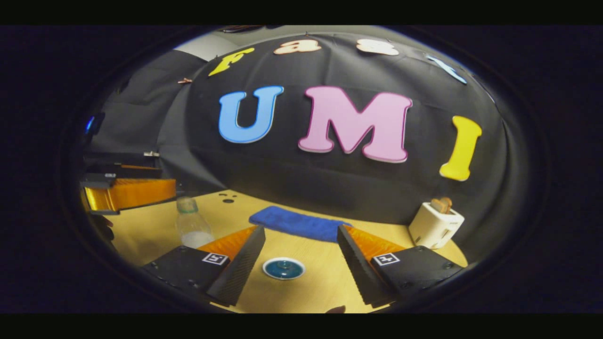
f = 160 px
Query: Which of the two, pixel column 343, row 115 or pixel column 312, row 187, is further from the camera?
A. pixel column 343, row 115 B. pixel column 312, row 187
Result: B
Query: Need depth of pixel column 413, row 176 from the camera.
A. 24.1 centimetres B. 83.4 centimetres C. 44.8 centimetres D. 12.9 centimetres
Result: C
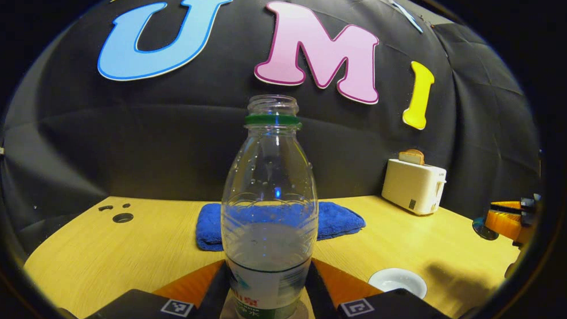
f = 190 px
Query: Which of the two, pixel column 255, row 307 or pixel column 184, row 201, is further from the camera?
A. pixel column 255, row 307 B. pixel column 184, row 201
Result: B
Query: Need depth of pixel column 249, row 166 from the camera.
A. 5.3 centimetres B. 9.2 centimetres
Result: B
